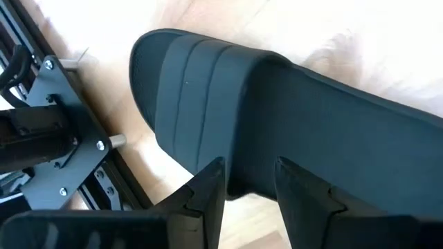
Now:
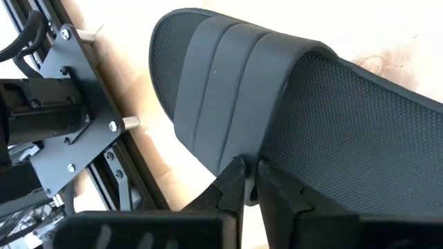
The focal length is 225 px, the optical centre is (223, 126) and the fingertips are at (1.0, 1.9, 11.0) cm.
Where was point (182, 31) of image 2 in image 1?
[156, 50]
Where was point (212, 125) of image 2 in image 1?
[186, 131]
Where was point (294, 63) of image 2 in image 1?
[251, 70]
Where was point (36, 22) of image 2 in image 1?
[20, 56]
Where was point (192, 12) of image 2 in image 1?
[164, 32]
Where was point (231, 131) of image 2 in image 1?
[202, 134]
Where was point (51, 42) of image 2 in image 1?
[36, 73]
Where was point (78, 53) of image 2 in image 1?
[62, 81]
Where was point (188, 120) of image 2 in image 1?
[166, 129]
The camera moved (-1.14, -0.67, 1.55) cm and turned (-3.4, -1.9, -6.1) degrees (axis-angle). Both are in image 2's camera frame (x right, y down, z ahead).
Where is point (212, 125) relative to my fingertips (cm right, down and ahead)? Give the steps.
Match in image 1: (186, 131)
Lens distortion: small
Corrected for the turn = (186, 131) rotated by (3.4, 1.9, 6.1) degrees = (194, 114)
Parallax in x = 194 - 212 = -18 px
Pixels from centre = 194 - 223 = -29 px
Depth = (focal length * move right - pixels from centre * move ahead) / parallax = (225 * (-1.14) - (-29) * 1.55) / (-18) = (-256.5 - (-44.95)) / (-18) = -211.55 / (-18) = 11.8 cm
Right of the camera = (x - centre x) * depth / focal length = (212 - 223) * 11.8 / 225 = -0.6 cm
Down from the camera = (y - centre y) * depth / focal length = (125 - 126) * 11.8 / 225 = -0.1 cm
Offset = (right, down, depth) - fingertips = (-0.6, -0.1, 11.8) - (1.0, 1.9, 11.0) = (-1.6, -2.0, 0.8) cm
If I closed now, would that point be between the fingertips? maybe
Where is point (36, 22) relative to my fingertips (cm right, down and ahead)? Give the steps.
Match in image 1: (20, 56)
Lens distortion: small
Corrected for the turn = (20, 56) rotated by (3.4, 1.9, 6.1) degrees = (38, 22)
Parallax in x = 38 - 36 = 2 px, too small to triangulate
Depth ~ 21.1 cm
Right of the camera ~ -17.8 cm
Down from the camera ~ -9.9 cm
Offset = (right, down, depth) - fingertips = (-17.8, -9.9, 21.1) - (1.0, 1.9, 11.0) = (-18.8, -11.8, 10.1) cm
If I closed now, would that point be between the fingertips? no
